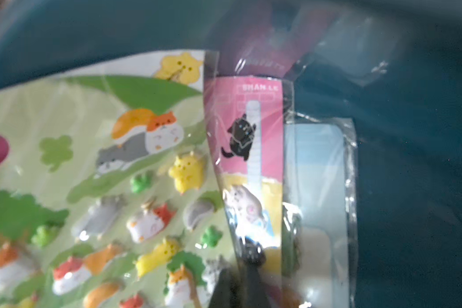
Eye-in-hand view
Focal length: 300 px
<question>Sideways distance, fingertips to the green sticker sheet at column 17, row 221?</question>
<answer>2.1 inches to the left.</answer>
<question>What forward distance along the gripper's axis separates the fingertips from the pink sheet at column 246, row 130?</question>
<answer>0.5 inches.</answer>
